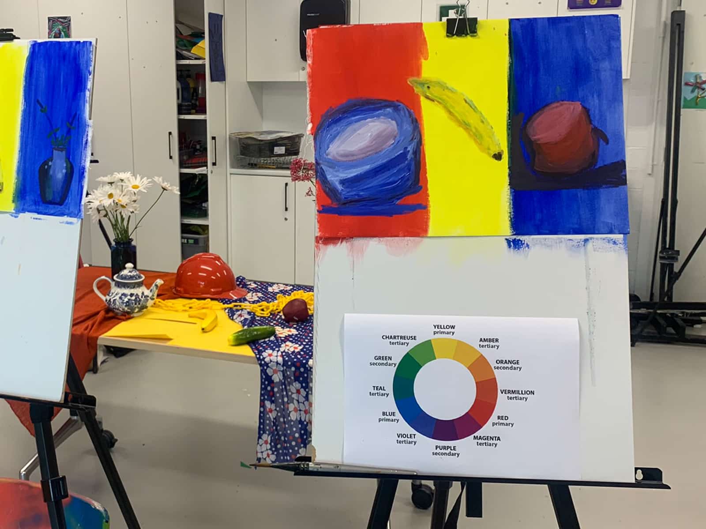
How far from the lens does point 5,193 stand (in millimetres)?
1304

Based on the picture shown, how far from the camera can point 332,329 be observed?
1.05 metres

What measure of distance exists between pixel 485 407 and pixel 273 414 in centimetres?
80

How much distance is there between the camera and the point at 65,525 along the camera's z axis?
1218mm

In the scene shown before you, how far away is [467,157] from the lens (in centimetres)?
105

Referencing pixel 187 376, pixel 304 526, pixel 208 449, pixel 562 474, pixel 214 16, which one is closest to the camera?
pixel 562 474

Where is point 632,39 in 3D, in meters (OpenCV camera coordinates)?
(1.55, -1.25, 3.57)

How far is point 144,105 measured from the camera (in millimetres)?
3861

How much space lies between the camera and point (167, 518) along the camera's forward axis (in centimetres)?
194

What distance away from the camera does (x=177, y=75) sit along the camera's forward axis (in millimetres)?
3902

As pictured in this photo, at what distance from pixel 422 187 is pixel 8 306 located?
844 mm

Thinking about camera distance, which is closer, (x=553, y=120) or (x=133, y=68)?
(x=553, y=120)

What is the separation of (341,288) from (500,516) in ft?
4.18

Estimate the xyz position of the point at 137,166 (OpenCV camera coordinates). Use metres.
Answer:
(-1.33, -0.60, 3.97)

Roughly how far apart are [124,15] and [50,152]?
114 inches

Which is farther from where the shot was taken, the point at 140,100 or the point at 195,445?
the point at 140,100

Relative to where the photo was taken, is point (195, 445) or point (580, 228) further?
point (195, 445)

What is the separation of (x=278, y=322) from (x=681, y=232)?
292cm

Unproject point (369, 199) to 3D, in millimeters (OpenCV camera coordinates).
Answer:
(27, -108, 1064)

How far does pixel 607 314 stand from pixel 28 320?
3.47 ft

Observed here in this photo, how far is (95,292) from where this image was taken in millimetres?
2045

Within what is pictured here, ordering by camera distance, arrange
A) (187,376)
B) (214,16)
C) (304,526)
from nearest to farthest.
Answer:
(304,526) < (187,376) < (214,16)

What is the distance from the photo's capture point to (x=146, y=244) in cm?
405
